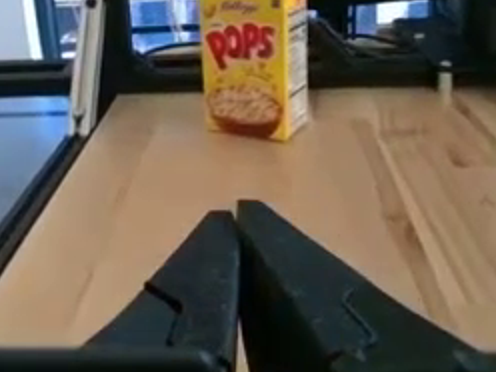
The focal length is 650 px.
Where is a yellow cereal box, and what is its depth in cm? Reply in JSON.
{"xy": [255, 15], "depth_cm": 48.2}
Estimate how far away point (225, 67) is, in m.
0.510
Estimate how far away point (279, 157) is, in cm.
47.7
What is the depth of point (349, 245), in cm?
35.9
